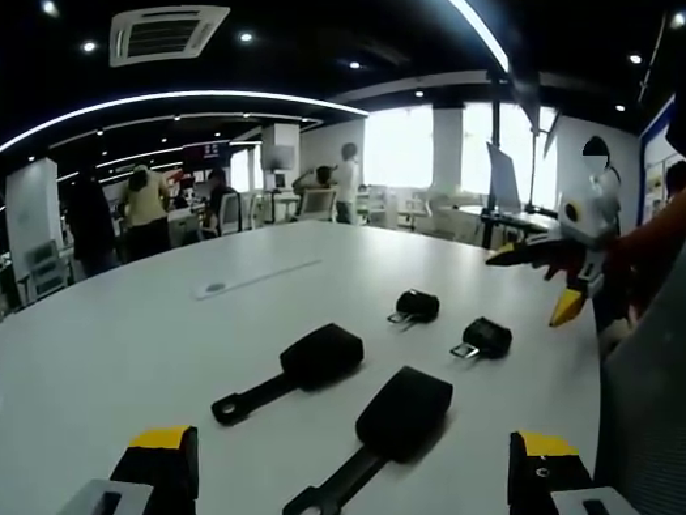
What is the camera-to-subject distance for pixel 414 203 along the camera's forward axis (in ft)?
13.292

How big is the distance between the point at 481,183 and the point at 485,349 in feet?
13.045

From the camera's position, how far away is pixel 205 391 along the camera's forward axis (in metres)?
0.224

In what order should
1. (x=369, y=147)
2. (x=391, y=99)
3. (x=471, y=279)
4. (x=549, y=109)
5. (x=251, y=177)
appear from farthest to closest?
(x=251, y=177) > (x=369, y=147) > (x=391, y=99) > (x=549, y=109) > (x=471, y=279)

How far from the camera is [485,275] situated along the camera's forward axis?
1.756 ft

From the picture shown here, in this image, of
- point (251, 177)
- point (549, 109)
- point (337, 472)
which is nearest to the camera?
point (337, 472)

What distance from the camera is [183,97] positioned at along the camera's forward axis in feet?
10.887

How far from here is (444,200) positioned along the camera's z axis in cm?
383.5

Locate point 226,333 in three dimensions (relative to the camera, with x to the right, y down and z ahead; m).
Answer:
(-0.152, 0.095, 0.328)

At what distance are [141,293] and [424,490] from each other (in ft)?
1.890

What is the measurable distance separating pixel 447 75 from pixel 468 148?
46.37 inches

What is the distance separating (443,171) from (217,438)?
4.408 metres

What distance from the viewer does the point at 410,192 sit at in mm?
4201

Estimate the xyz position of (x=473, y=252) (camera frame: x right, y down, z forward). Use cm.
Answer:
(35.4, -2.1, 69.7)

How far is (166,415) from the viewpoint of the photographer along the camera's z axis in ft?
0.606

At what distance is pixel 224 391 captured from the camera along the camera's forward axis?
22.7 centimetres

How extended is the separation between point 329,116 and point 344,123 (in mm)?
402

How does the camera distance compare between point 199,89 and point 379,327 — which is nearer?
point 379,327

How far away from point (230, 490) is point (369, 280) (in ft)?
1.357

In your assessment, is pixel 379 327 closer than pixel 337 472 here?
No

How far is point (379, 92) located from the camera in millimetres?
4003

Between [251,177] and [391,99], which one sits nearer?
[391,99]

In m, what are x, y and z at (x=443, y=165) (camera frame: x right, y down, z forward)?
(1.534, -1.476, 3.963)
